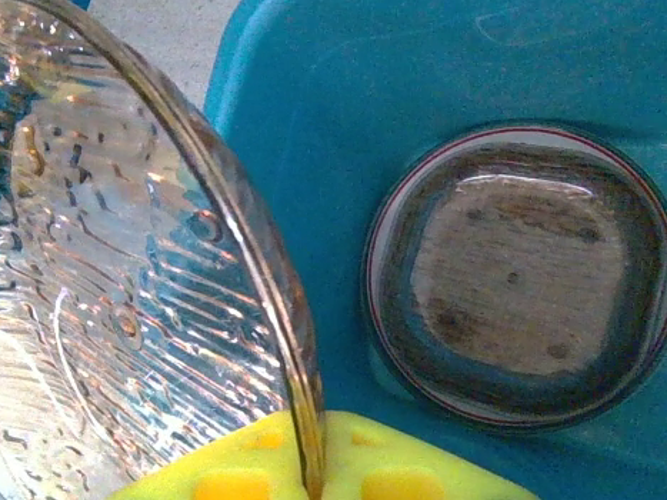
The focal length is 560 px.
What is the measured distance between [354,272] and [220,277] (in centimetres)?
24.5

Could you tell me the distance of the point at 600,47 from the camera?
253 millimetres

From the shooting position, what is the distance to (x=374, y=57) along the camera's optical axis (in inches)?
11.55

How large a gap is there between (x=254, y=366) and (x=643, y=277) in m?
0.23

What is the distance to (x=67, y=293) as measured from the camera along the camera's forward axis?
0.502ft

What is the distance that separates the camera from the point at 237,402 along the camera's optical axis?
0.13 meters

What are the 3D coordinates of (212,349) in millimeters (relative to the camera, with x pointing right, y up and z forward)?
(-29, -24, 134)

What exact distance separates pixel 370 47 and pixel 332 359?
0.18m

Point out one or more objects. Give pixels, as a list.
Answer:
- clear ribbed plate [94, 245]

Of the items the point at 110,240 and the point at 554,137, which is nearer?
the point at 110,240

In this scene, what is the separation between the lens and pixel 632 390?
0.909 ft

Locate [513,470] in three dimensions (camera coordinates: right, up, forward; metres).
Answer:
(0.095, -0.116, 0.301)

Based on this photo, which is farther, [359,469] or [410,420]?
[410,420]

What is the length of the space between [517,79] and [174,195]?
9.08 inches

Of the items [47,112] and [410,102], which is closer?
[47,112]

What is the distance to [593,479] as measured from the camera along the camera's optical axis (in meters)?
0.29

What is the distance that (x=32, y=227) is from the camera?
14.9 cm

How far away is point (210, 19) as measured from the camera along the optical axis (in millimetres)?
543
